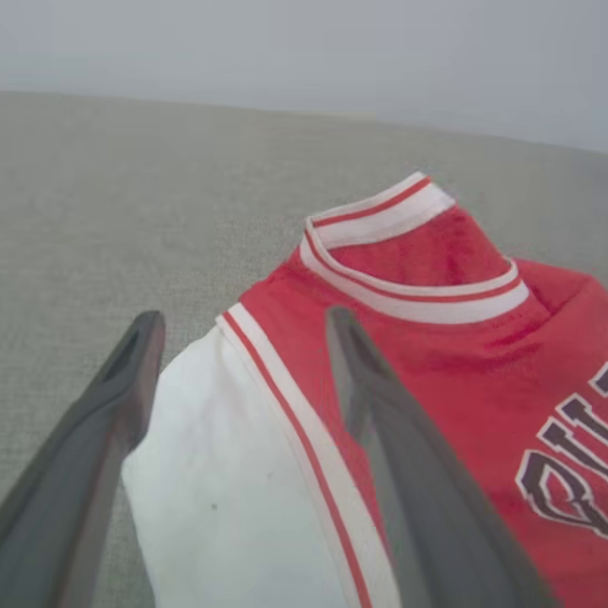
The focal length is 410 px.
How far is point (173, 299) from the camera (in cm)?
23.9
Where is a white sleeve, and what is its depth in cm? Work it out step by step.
Position in the image: (236, 547)
Edge pixels: (137, 532), (297, 460)
Size in pixels = √((297 − 137)² + (532 − 460)²) = 175 px
Real size ≈ 7.5 cm
Depth = focal length × real size / size in pixels = 410 × 7.5 / 175 = 17.6 cm
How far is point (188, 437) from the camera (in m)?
0.194
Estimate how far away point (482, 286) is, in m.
0.198
